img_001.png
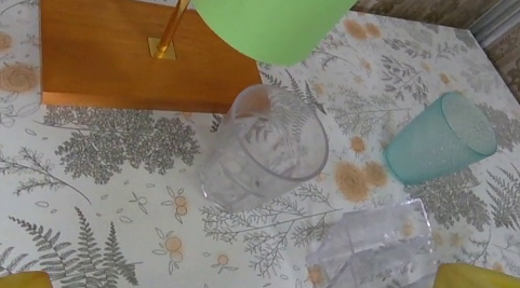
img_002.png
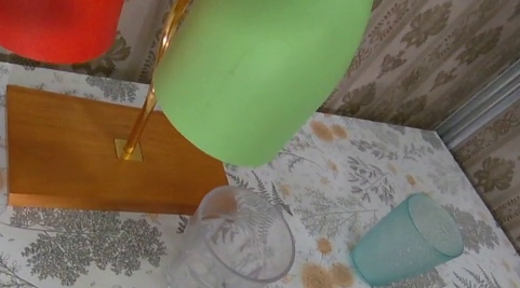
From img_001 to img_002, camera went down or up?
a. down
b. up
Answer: b
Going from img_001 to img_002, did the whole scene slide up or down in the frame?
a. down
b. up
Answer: a
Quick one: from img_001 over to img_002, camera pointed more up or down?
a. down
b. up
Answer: b
